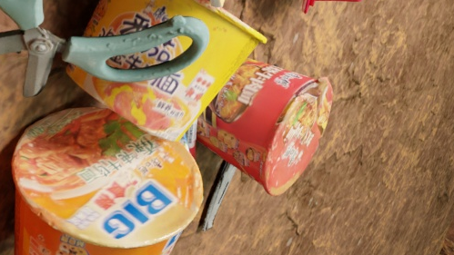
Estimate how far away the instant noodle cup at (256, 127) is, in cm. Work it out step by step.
Opposite edges: (325, 77), (251, 177)
Real size parallel to the image plane ≈ 13.6 cm
Size in pixels = √((325 − 251)² + (177 − 77)²) = 124 px
Focal length ≈ 830 px
Distance from the camera = focal length × real size / size in pixels = 830 × 13.6 / 124 = 91.0 cm
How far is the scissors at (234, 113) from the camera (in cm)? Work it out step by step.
Opposite edges: (269, 64), (200, 231)
Real size parallel to the image plane ≈ 22.6 cm
Size in pixels = √((269 − 200)² + (231 − 64)²) = 181 px
Distance from the camera = focal length × real size / size in pixels = 830 × 22.6 / 181 = 103.6 cm
